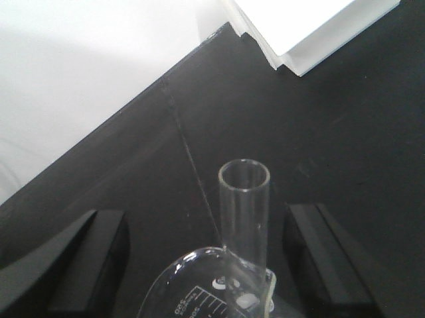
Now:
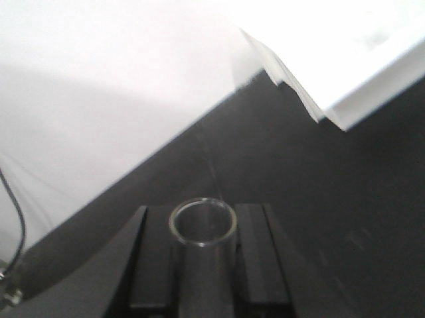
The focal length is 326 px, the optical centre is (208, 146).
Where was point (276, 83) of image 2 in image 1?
[239, 35]
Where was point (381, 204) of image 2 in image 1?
[327, 138]
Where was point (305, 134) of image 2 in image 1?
[265, 82]
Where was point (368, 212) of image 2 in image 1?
[316, 146]
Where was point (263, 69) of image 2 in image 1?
[227, 22]
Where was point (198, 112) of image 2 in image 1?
[164, 66]
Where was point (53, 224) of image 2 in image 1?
[21, 182]
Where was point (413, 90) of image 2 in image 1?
[362, 35]
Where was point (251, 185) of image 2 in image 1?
[214, 132]
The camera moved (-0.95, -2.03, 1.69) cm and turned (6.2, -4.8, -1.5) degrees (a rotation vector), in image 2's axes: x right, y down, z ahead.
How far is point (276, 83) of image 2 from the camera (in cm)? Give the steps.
In image 1: (239, 35)
Lens distortion: small
Corrected for the turn = (239, 35) rotated by (-6.2, 4.8, 1.5) degrees = (268, 73)
Shift in y = 73 - 83 = -10 px
Pixels from centre = 73 - 146 = -73 px
Depth = (focal length * move down - pixels from centre * move ahead) / shift = (326 * (-2.03) - (-73) * 1.69) / (-10) = (-661.78 - (-123.37)) / (-10) = -538.41 / (-10) = 53.8 cm
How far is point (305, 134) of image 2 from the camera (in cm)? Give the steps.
In image 1: (265, 82)
Lens distortion: small
Corrected for the turn = (265, 82) rotated by (-6.2, 4.8, 1.5) degrees = (294, 119)
Shift in y = 119 - 134 = -15 px
Pixels from centre = 119 - 146 = -27 px
Depth = (focal length * move down - pixels from centre * move ahead) / shift = (326 * (-2.03) - (-27) * 1.69) / (-15) = (-661.78 - (-45.63)) / (-15) = -616.15 / (-15) = 41.1 cm
